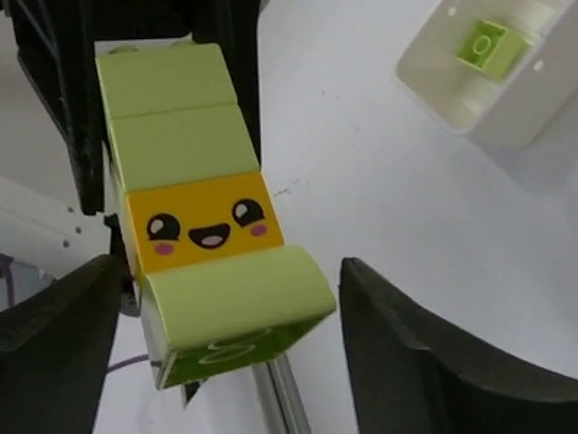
Which way, leftward or rightward in the camera's view, must the lime green lego near 494,45 be slid to knock into the square lime brick near 181,77?
(A) leftward
(B) rightward
-> A
To move the view from the square lime brick near 181,77 over to the lime green lego near 494,45, should the frame pan left or right?
(A) left
(B) right
-> B
For a time-of-flight sensor at the lens, would the square lime brick near 181,77 or the lime green lego near 494,45 return its echo earlier? Select the lime green lego near 494,45 or the square lime brick near 181,77.
(A) the square lime brick
(B) the lime green lego
-> A
Moving straight from the camera at a steady speed, which of the lime green lego near 494,45 or the square lime brick near 181,77 would be reached sooner?
(A) the lime green lego
(B) the square lime brick
-> B
